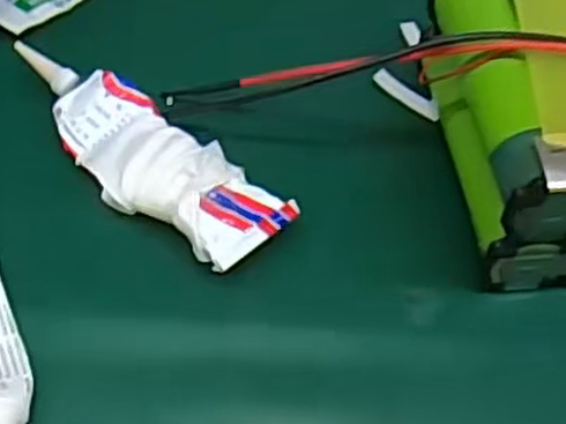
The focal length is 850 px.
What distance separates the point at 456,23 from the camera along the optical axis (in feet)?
1.318

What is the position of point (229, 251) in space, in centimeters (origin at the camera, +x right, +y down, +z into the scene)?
(-2.3, 1.7, 36.3)

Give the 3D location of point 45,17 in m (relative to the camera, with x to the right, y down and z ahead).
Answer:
(-0.135, -0.110, 0.468)

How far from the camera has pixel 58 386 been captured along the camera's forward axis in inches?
13.32

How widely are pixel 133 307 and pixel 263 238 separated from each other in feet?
0.212

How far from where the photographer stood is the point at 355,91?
17.52 inches

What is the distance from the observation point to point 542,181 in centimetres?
32.7

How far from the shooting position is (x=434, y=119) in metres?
0.432

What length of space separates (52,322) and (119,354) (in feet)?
0.106

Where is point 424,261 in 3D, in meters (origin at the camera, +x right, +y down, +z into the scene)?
(0.063, 0.022, 0.389)

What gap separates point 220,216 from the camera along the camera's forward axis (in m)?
0.372

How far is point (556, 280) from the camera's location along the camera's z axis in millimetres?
377

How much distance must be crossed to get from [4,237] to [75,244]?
1.29 inches

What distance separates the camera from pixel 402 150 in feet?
1.390

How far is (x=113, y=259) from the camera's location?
38.1 cm

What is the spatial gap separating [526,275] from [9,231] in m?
0.231

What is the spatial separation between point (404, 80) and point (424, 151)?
4.8 centimetres
